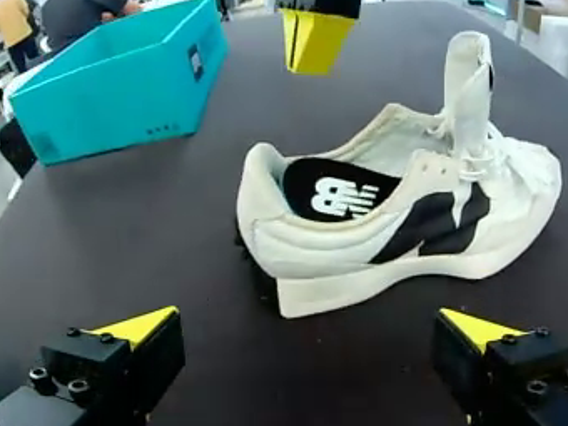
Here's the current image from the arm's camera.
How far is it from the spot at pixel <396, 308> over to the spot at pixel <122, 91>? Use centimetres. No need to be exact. 42 centimetres.
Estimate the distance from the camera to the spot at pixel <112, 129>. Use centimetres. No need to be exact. 46 centimetres.
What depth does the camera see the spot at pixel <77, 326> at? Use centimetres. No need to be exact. 28 centimetres.
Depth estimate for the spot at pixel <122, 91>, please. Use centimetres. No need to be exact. 42 centimetres.
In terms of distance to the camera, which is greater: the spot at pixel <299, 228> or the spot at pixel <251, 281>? The spot at pixel <251, 281>.
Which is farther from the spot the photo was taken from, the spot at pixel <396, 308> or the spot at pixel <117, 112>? The spot at pixel <117, 112>.
